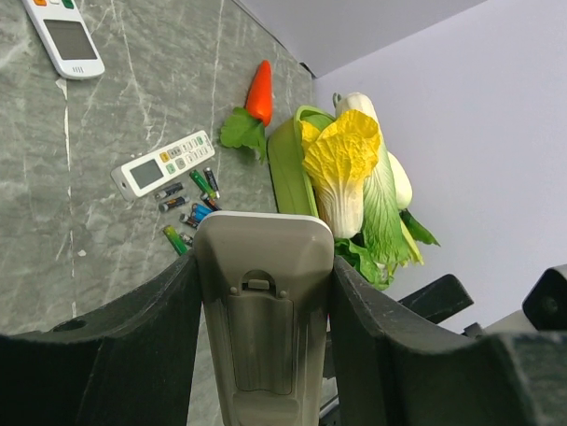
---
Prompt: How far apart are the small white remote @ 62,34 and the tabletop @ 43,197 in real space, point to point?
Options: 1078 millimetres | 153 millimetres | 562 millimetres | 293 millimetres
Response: 153 millimetres

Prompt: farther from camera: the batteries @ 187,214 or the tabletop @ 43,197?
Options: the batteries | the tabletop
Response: the batteries

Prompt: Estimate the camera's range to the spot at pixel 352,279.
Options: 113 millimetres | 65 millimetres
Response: 113 millimetres

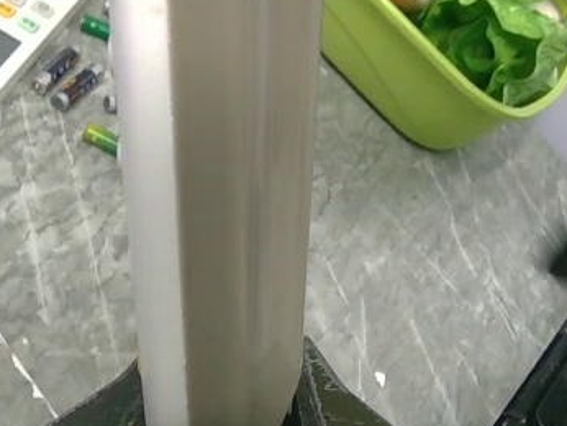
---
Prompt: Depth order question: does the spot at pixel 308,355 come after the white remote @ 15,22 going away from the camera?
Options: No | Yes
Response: No

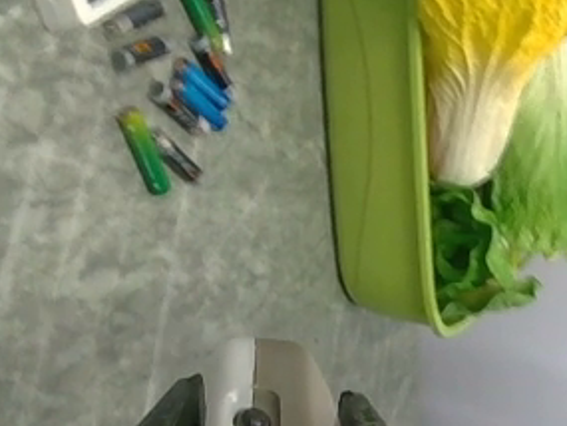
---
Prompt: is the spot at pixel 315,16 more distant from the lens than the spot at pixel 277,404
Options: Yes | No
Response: Yes

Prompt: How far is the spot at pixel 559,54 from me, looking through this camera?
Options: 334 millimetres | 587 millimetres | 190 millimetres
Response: 587 millimetres

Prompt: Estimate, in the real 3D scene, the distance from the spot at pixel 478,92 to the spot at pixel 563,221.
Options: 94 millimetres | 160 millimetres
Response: 160 millimetres

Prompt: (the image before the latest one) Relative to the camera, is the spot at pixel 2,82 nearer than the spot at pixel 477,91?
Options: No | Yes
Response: Yes

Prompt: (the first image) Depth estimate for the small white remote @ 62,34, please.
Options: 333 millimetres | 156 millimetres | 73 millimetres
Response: 333 millimetres

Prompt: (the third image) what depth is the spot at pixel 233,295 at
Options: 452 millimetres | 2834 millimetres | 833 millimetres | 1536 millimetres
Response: 452 millimetres

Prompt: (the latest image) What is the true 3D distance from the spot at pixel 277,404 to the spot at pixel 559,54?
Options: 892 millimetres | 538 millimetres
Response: 538 millimetres

